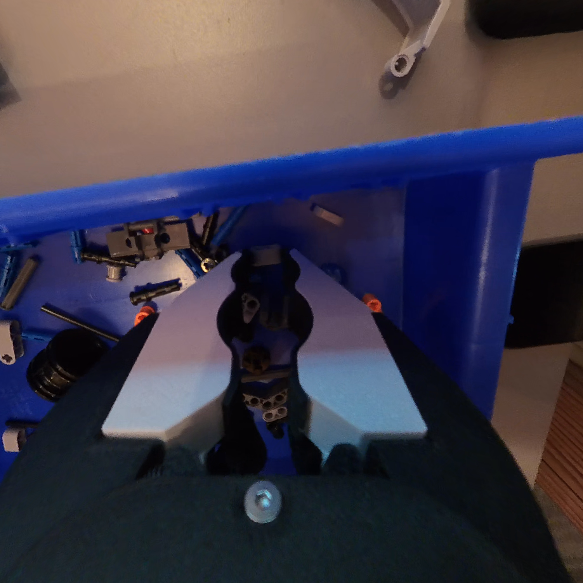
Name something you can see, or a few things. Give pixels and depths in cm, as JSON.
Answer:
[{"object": "black tyre", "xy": [65, 363], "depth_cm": 13.5}, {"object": "blue bin", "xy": [256, 179], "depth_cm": 4.7}, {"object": "small grey block", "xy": [266, 256], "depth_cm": 14.6}]

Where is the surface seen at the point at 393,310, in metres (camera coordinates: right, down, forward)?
(0.054, 0.010, 0.175)

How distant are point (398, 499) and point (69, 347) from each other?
15.3cm

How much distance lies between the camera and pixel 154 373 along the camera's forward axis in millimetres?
73

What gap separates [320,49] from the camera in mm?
126

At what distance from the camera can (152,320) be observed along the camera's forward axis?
0.289ft

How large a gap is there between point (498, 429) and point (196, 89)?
10.52 inches

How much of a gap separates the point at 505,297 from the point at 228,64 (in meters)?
0.141

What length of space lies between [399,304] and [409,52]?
11.1cm

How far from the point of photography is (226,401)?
0.069 metres

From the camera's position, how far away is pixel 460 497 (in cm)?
5.7

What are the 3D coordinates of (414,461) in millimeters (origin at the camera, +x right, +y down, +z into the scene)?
(22, 31, 61)

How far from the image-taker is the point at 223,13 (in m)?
0.117

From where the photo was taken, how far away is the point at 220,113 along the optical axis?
13.0 centimetres

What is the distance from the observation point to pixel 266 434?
0.202 m

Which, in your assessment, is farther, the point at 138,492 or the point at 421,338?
the point at 421,338
